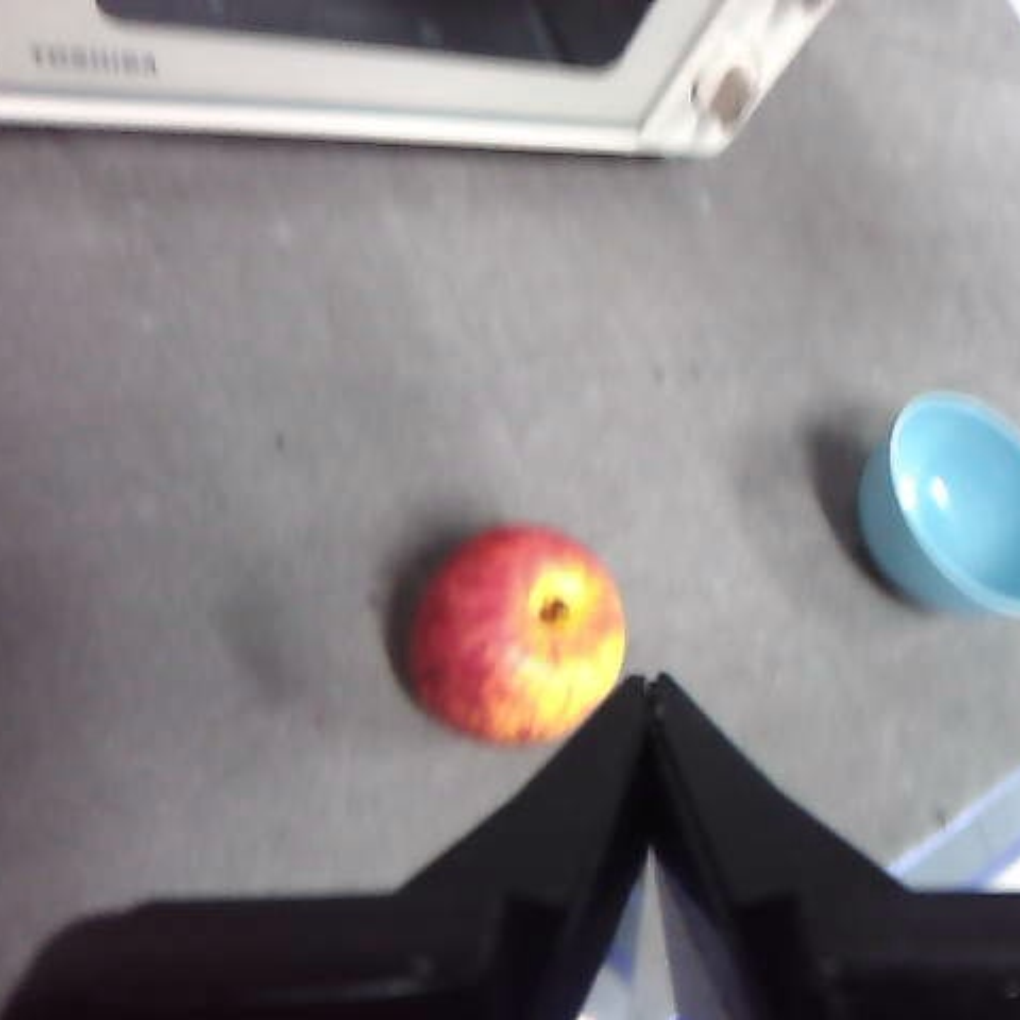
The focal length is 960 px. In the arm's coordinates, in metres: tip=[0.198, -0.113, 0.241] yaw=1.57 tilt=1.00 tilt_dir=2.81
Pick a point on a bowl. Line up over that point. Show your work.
Bowl: at (972, 504)
Spot straight below the gripper: (311, 975)
Gap right in the image ≈ 0.306 m
Gap up in the image ≈ 0.246 m
Image right, in the arm's axes = (cos(yaw), sin(yaw)) = (cos(1.57), sin(1.57)) = (0.001, 1.000)
Image up, in the arm's axes = (-sin(yaw), cos(yaw)) = (-1.000, 0.001)
Move = gap right · image right + gap up · image up = 0.306 · (0.001, 1.000) + 0.246 · (-1.000, 0.001) = (-0.246, 0.306) m
New position = tip + move = (0.198, -0.113) + (-0.246, 0.306) = (-0.048, 0.193) m
Length of the move = √((-0.246)² + 0.306²) = 0.393 m
Lined up before the move (within 0.02 m)? 0.393 ≥ 0.02, so no
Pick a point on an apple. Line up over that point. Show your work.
Apple: at (515, 634)
Spot straight below the gripper: (311, 975)
Gap right in the image ≈ 0.043 m
Gap up in the image ≈ 0.106 m
Image right, in the arm's axes = (cos(yaw), sin(yaw)) = (cos(1.57), sin(1.57)) = (0.001, 1.000)
Image up, in the arm's axes = (-sin(yaw), cos(yaw)) = (-1.000, 0.001)
Move = gap right · image right + gap up · image up = 0.043 · (0.001, 1.000) + 0.106 · (-1.000, 0.001) = (-0.106, 0.043) m
New position = tip + move = (0.198, -0.113) + (-0.106, 0.043) = (0.092, -0.070) m
Length of the move = √((-0.106)² + 0.043²) = 0.114 m
Lined up before the move (within 0.02 m)? 0.114 ≥ 0.02, so no
